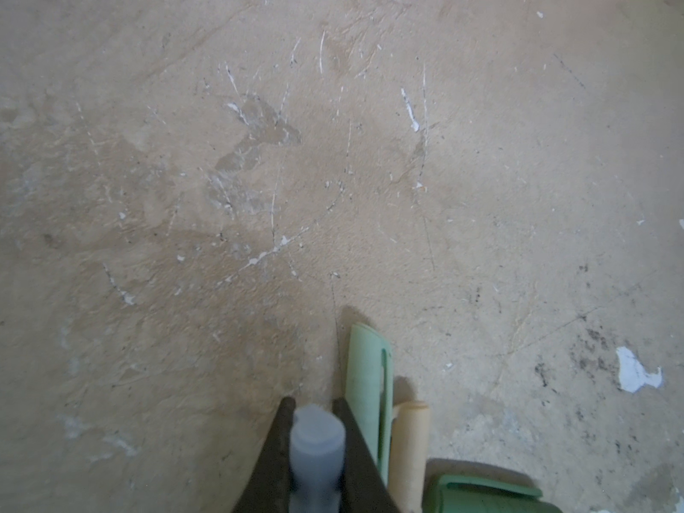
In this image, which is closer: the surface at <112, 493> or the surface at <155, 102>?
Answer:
The surface at <112, 493>.
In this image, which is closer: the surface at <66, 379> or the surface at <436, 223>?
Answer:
The surface at <66, 379>.
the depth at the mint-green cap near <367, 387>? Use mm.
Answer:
110 mm.
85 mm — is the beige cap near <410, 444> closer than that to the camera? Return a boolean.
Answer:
False
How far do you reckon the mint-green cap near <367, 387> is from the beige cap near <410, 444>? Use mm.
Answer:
25 mm.
